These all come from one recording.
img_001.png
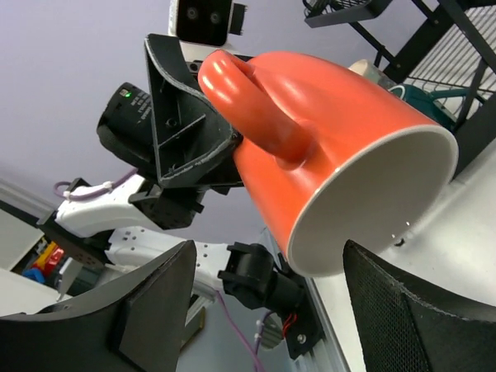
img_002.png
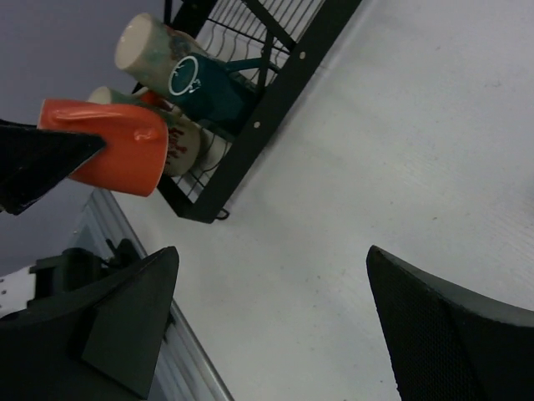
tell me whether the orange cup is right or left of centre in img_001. right
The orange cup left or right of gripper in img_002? left
